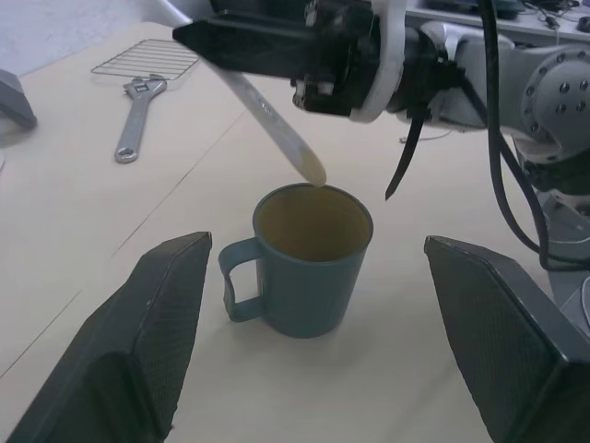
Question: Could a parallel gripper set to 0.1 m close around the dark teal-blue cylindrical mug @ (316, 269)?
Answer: yes

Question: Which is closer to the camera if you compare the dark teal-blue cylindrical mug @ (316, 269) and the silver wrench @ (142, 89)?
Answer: the dark teal-blue cylindrical mug

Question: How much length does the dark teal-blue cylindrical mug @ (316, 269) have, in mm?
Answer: 111 mm

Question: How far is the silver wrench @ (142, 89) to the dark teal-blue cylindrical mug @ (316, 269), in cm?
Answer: 47.9 cm

